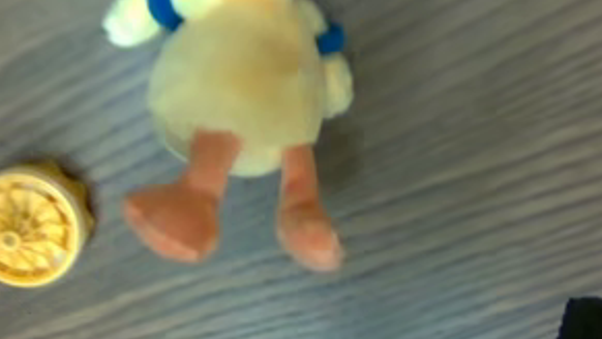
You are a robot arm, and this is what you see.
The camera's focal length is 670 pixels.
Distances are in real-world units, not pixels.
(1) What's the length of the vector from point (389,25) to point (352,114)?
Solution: 4.1cm.
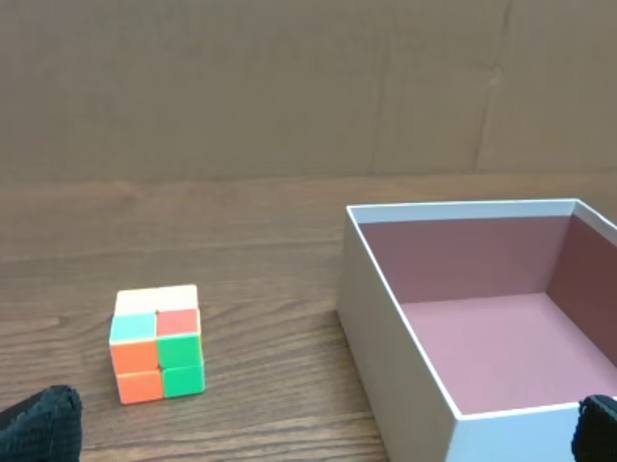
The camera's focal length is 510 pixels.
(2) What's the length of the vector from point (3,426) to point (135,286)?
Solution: 35.4cm.
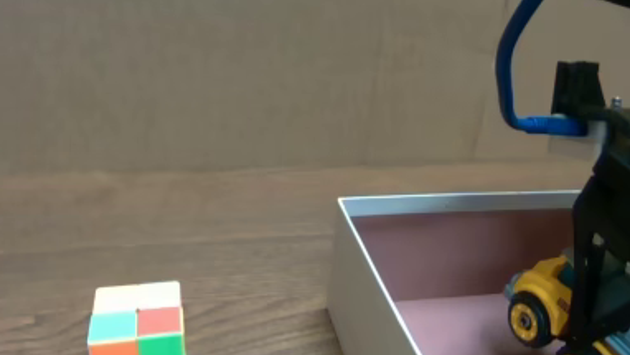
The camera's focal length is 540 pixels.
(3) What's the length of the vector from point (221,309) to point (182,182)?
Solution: 22.6cm.
